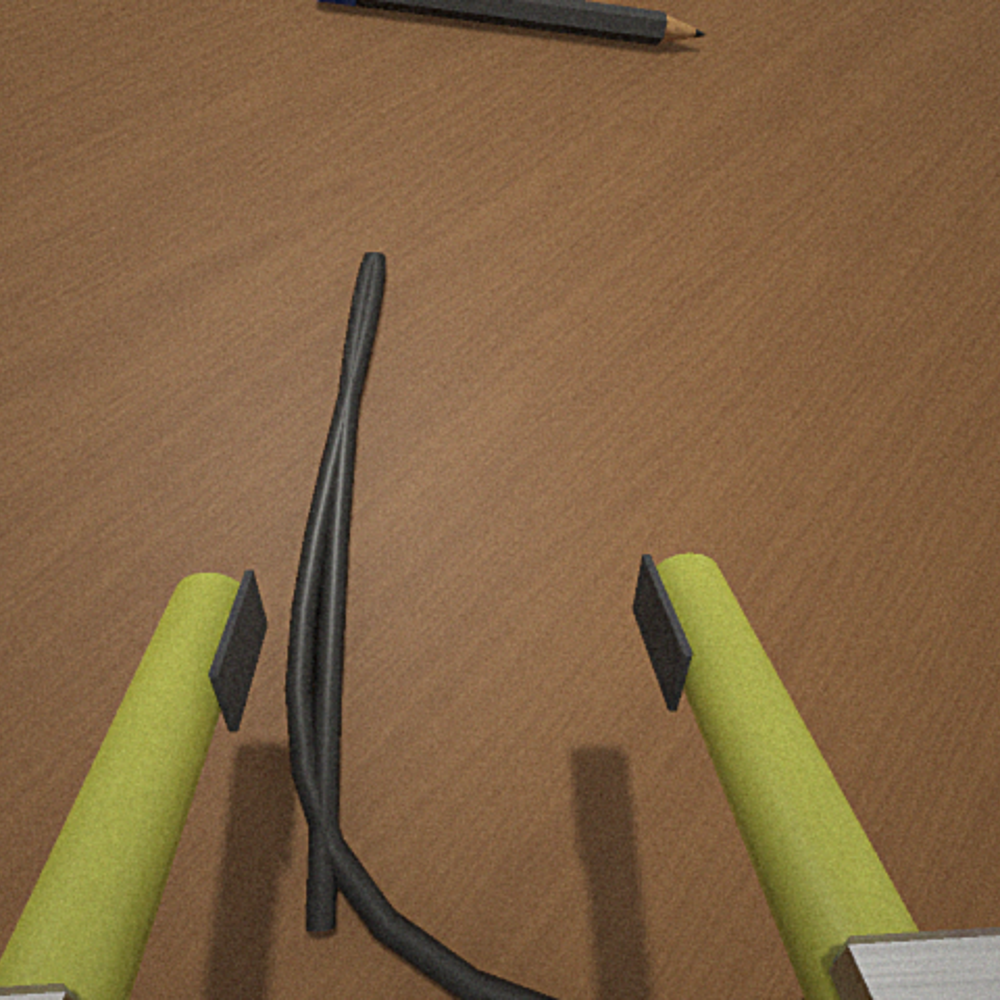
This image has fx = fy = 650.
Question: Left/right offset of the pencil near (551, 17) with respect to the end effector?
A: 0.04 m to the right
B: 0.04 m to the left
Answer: A: 0.04 m to the right

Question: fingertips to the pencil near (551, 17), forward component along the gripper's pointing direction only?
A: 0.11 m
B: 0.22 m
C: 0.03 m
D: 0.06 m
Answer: B: 0.22 m

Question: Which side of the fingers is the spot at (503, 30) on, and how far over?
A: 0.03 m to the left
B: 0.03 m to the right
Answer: B: 0.03 m to the right

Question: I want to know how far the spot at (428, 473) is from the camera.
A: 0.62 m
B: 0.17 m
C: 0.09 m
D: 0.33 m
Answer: B: 0.17 m

